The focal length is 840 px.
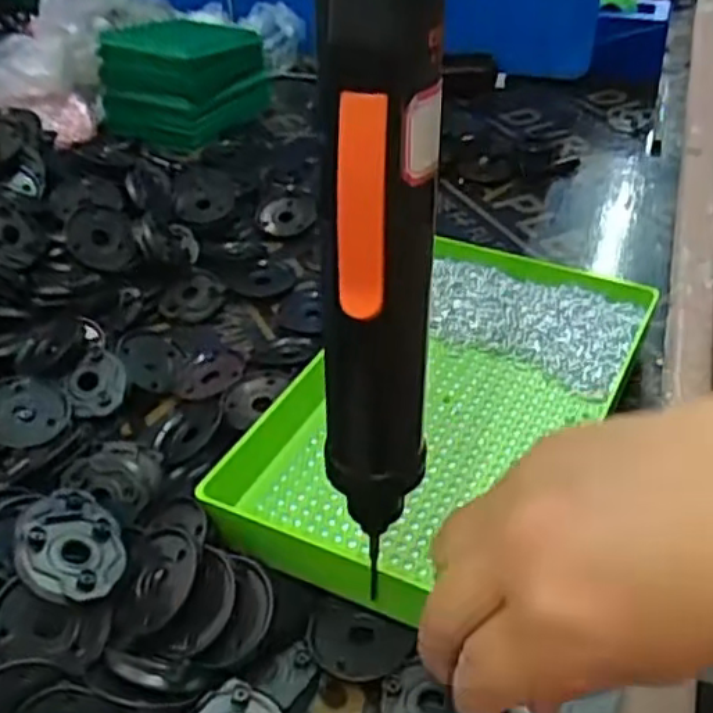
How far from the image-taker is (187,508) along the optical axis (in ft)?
1.20

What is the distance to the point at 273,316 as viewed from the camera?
532 millimetres

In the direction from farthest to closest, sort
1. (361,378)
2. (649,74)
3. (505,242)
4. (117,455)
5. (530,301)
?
(649,74) → (505,242) → (530,301) → (117,455) → (361,378)

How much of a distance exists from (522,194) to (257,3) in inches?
15.02

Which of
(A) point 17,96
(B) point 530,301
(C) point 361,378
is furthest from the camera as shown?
(A) point 17,96

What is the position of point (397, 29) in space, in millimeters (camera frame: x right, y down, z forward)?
(10, -76, 197)

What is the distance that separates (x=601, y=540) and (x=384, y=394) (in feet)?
0.27

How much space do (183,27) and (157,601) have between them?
62.1 centimetres

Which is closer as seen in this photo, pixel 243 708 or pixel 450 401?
pixel 243 708

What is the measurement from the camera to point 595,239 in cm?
60.2

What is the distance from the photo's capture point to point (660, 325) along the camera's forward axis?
503mm

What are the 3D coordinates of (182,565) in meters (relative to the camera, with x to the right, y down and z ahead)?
(-0.068, 0.082, 0.332)

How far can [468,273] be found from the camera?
1.675 feet

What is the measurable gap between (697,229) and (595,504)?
41.4 centimetres

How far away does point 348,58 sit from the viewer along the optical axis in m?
0.20

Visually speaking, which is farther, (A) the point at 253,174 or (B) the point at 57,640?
(A) the point at 253,174

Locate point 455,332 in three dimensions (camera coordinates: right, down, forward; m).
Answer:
(0.058, -0.014, 0.484)

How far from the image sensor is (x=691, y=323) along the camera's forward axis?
19.17 inches

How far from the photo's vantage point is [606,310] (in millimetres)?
475

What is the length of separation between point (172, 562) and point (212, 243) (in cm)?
30.3

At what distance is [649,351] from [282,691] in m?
0.29

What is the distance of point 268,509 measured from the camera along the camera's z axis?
0.39 meters

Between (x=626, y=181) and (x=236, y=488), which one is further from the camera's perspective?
(x=626, y=181)
